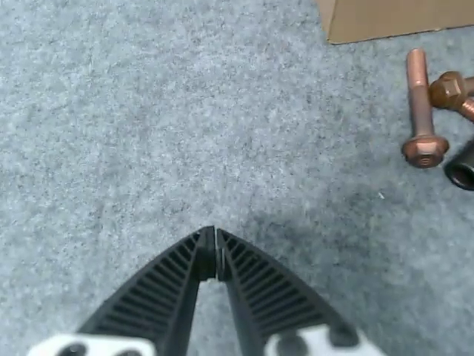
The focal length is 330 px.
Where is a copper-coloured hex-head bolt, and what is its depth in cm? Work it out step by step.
Position in the image: (452, 89)
Edge pixels: (448, 109), (454, 71)
Size in pixels = sqrt((454 - 448)**2 + (109 - 71)**2) = 38 px
Real size ~ 2.0 cm
Distance = focal length * real size / size in pixels = 330 * 2.0 / 38 = 17.4 cm
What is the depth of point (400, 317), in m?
0.151
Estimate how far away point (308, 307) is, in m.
0.087
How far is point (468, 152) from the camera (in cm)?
16.2
